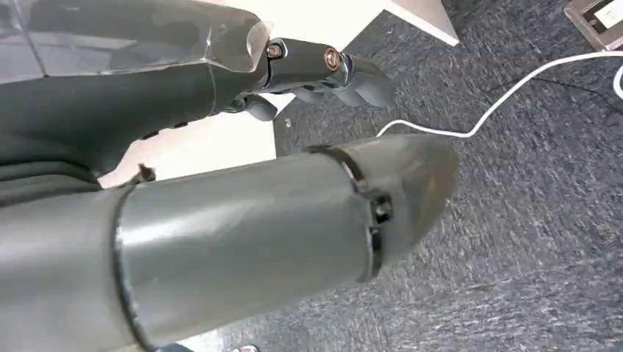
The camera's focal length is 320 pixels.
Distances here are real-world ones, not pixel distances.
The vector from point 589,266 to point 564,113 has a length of 25 cm.
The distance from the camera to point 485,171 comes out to 61 cm.
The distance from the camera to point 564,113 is 52 cm.
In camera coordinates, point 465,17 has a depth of 70 cm.
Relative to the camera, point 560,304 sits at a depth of 49 cm.
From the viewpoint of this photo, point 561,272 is 49 cm away.
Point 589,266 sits 47 cm from the camera.
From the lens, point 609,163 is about 47 cm away.
